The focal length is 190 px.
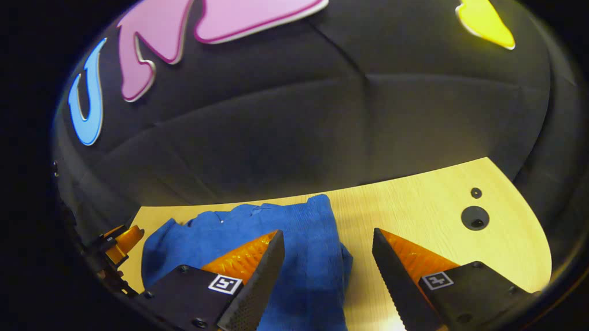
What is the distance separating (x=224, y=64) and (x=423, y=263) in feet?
0.91

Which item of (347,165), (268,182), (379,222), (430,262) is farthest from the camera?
(268,182)

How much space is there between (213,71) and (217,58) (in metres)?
0.02

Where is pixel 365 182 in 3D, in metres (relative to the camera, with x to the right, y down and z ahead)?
(0.129, 0.035, 0.321)

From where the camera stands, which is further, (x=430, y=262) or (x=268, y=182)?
(x=268, y=182)

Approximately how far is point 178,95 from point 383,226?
0.37 meters

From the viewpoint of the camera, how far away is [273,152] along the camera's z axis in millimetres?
279

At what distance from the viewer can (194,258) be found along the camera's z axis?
286 mm

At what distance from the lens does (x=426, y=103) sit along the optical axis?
0.618ft

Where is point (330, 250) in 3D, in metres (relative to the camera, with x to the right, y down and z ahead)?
(0.044, 0.133, 0.226)

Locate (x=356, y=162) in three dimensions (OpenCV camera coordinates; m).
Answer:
(0.099, -0.005, 0.284)

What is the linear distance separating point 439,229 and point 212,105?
0.38 metres

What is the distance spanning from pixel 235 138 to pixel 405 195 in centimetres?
29.4

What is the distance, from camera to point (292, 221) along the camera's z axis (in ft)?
0.97

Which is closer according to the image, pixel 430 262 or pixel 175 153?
pixel 430 262

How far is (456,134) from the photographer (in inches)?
8.59

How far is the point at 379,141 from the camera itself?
247mm

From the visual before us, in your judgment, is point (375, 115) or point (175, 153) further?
point (175, 153)

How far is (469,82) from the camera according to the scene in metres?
0.14

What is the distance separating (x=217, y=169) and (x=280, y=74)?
22.0 cm

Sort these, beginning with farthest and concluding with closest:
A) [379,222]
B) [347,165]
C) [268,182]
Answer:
[268,182], [347,165], [379,222]

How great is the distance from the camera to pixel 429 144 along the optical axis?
24.0 centimetres

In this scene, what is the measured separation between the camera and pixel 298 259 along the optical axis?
0.23m
